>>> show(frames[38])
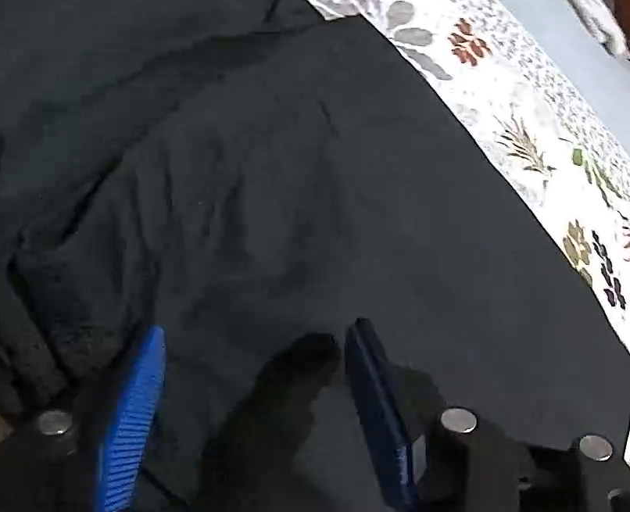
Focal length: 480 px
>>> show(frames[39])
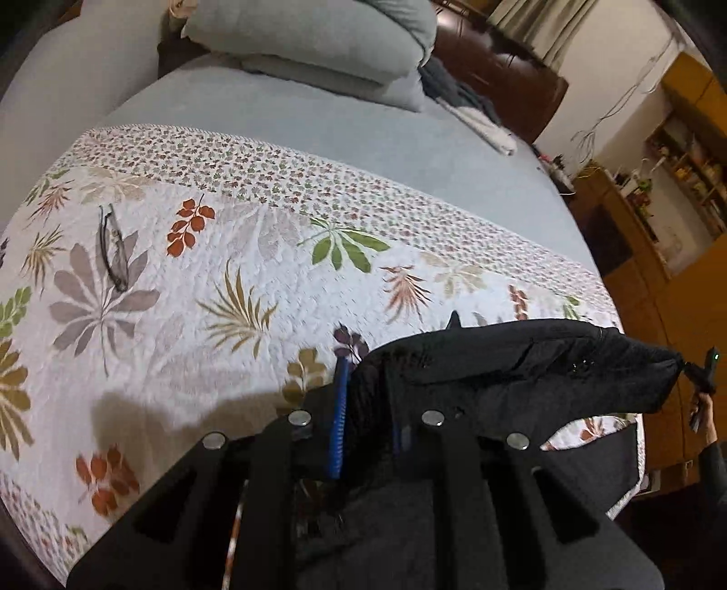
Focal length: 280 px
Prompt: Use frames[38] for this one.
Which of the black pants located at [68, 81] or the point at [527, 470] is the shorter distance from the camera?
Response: the point at [527, 470]

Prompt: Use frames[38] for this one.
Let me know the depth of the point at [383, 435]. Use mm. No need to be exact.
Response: 85 mm

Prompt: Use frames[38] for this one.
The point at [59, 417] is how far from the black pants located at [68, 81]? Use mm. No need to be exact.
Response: 128 mm

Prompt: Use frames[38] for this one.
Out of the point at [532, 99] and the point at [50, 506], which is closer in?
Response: the point at [50, 506]

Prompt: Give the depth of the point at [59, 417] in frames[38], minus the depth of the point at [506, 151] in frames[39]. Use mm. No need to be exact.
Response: -883 mm

